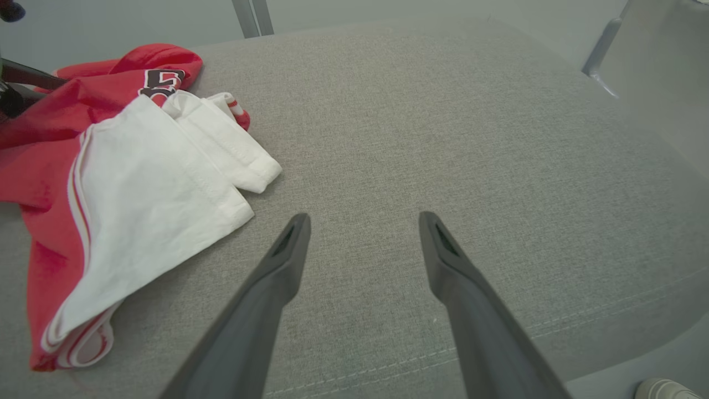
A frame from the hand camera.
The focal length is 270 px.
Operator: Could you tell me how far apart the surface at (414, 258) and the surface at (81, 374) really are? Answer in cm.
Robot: 23 centimetres.
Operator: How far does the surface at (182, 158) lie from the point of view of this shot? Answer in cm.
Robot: 19 centimetres.
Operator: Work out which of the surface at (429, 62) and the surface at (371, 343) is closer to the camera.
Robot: The surface at (371, 343).
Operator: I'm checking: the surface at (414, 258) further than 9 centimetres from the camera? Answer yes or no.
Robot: Yes.
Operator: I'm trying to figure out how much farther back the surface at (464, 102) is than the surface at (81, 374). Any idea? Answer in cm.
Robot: 12 centimetres.
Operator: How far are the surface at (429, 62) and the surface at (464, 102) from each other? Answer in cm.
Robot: 9 centimetres.
